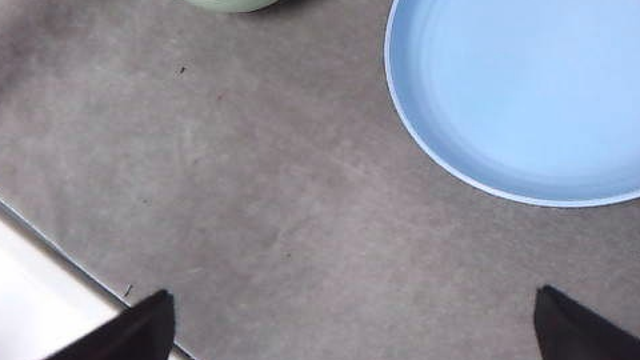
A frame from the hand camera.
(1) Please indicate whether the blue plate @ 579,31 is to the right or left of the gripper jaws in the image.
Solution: right
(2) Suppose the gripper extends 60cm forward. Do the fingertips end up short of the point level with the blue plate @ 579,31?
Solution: no
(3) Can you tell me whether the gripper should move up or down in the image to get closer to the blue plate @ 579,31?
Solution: up
